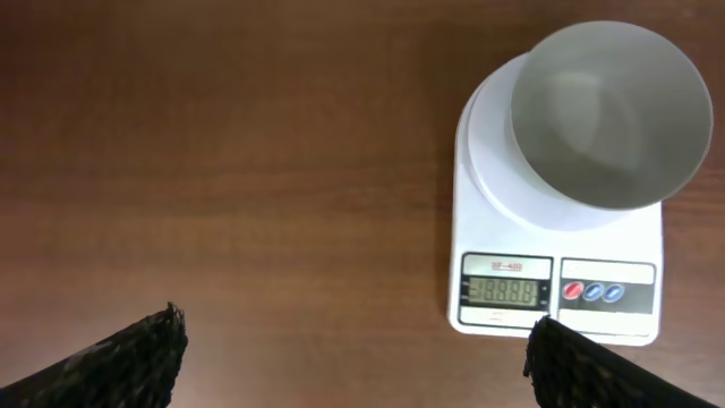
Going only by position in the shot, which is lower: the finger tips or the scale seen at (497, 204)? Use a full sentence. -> The finger tips are lower in the shot.
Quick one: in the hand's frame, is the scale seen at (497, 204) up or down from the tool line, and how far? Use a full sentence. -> The TCP, moving up or down in the tool frame to center on the scale seen at (497, 204), needs to go 1.8 inches down.
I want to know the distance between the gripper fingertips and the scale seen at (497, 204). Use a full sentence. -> Distance from the claw tips to the scale seen at (497, 204) is estimated at 8.0 inches.
